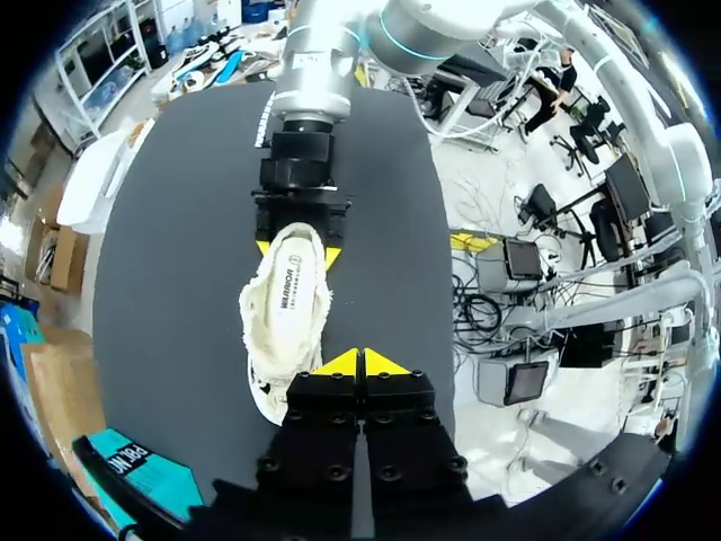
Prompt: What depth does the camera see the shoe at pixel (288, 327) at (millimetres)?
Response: 281 millimetres

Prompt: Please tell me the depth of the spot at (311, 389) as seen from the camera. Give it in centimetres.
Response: 7.5 centimetres

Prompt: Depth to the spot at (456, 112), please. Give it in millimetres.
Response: 1164 millimetres

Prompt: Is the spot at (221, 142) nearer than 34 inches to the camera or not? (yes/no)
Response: Yes

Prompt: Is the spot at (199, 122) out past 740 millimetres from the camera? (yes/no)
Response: No

